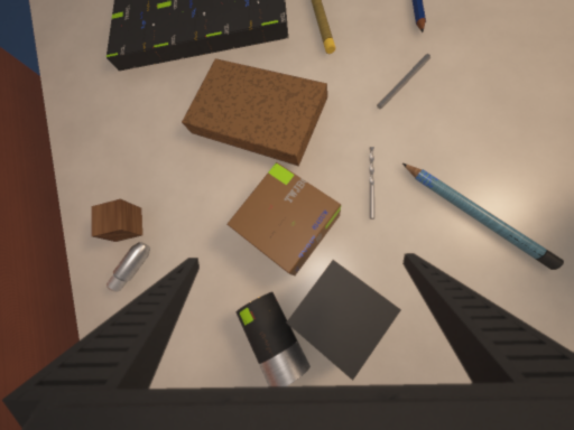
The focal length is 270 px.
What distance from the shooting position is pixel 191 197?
10.70 inches

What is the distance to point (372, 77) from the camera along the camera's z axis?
0.902 ft

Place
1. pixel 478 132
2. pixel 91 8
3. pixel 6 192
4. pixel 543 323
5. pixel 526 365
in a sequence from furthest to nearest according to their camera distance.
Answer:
1. pixel 6 192
2. pixel 91 8
3. pixel 478 132
4. pixel 543 323
5. pixel 526 365

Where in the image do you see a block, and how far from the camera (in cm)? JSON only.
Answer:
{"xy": [343, 318], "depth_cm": 17.3}

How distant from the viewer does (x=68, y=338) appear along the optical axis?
1.807 ft

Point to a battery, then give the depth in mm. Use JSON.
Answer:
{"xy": [272, 340], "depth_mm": 194}

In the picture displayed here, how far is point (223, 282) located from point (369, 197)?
0.489 ft

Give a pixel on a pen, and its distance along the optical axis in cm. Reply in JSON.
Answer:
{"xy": [487, 218], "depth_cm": 21.4}

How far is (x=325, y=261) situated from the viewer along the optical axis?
23.5 centimetres

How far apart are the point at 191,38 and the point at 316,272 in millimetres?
283

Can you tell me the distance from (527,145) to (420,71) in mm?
115

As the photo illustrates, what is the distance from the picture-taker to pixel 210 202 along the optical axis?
0.267 meters

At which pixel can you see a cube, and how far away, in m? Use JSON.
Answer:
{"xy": [117, 221], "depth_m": 0.244}

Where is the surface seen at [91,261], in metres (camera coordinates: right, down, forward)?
(-0.193, 0.046, 0.271)

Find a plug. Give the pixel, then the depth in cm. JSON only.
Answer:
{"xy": [128, 267], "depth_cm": 24.5}

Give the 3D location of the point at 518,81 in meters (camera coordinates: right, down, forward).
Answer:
(0.211, -0.122, 0.250)

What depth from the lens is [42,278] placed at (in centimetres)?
55.1

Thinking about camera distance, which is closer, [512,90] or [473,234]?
[473,234]

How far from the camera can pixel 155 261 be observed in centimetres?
26.0

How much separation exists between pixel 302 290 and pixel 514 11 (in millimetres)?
339

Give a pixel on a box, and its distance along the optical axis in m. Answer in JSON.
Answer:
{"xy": [286, 218], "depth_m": 0.213}

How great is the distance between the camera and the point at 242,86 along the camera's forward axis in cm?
27.0

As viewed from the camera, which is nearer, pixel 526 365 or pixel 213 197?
pixel 526 365
